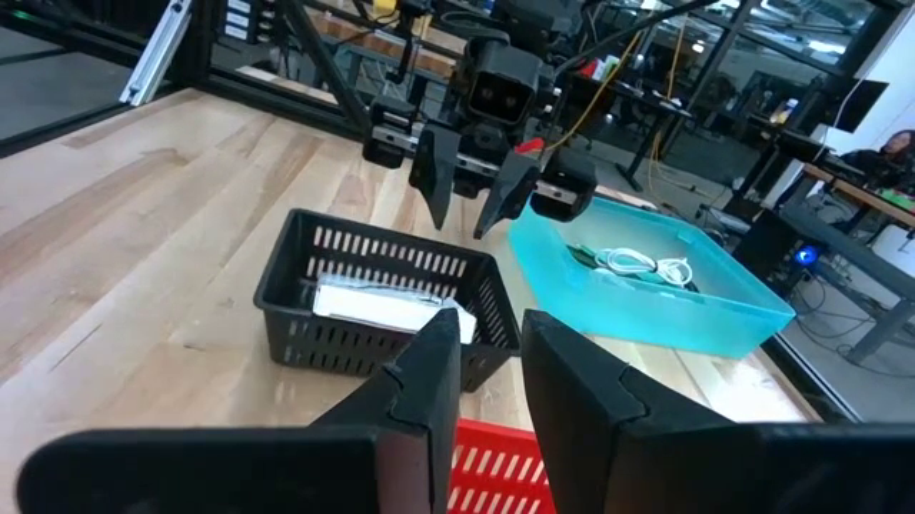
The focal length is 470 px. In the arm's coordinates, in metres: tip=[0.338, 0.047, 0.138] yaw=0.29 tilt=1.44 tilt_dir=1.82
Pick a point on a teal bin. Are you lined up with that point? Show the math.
Teal bin: at (719, 320)
Spot straight below the gripper: below the picture
Offset right in the picture ≈ 0.281 m
Offset up in the picture ≈ 0.264 m
Picture right, in the arm's axes = (cos(yaw), sin(yaw)) = (cos(0.29), sin(0.29)) = (0.958, 0.286)
Picture up, in the arm's axes = (-sin(yaw), cos(yaw)) = (-0.286, 0.958)
Move = offset right × picture right + offset up × picture up = 0.281 × (0.958, 0.286) + 0.264 × (-0.286, 0.958) = (0.194, 0.333) m
Goal = tip + move = (0.338, 0.047) + (0.194, 0.333) = (0.532, 0.380) m
Distance to move = √(0.194² + 0.333²) = 0.385 m
Lined up (within 0.02 m)? 0.385 ≥ 0.02, so no
